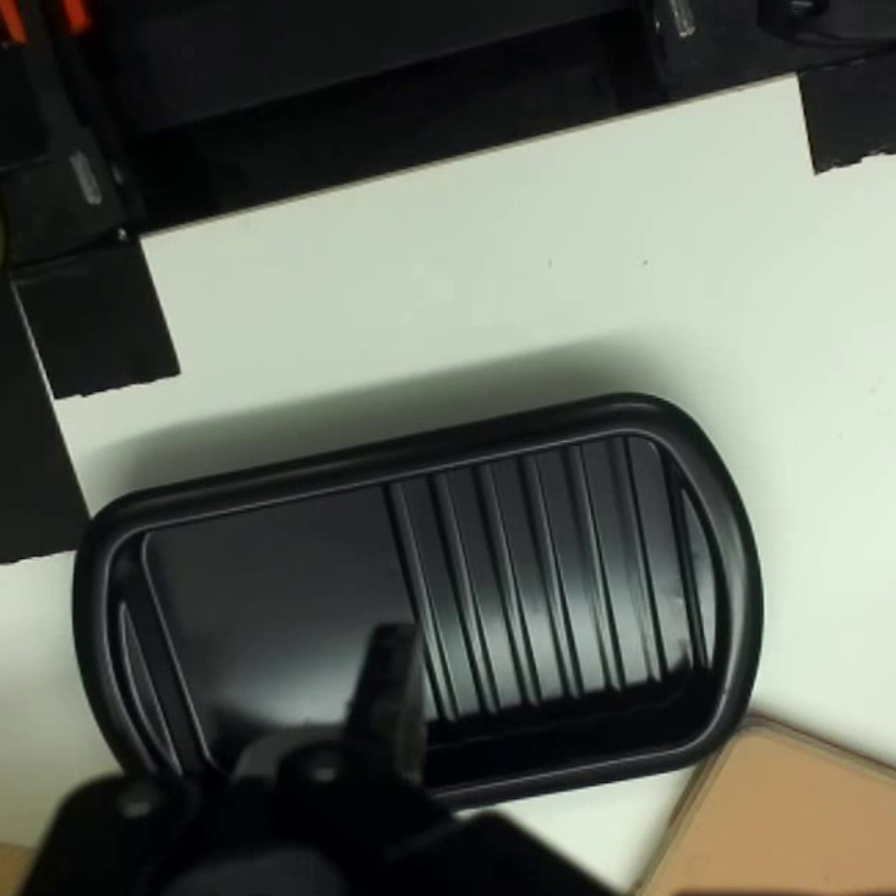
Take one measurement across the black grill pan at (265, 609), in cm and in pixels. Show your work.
True span ≈ 25.6 cm
Opposite edges: (87, 694), (759, 560)
Span in pixels = sqrt((759 - 87)^2 + (694 - 560)^2) = 685 px
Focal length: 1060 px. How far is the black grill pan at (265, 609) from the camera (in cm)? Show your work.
Distance = focal length * true span / span in pixels = 1060 * 25.6 / 685 = 39.6 cm
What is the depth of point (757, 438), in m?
0.406
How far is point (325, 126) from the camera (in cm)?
40.9
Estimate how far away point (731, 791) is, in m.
0.437
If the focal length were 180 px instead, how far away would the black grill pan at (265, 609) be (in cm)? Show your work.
Distance = focal length * true span / span in pixels = 180 * 25.6 / 685 = 6.7 cm
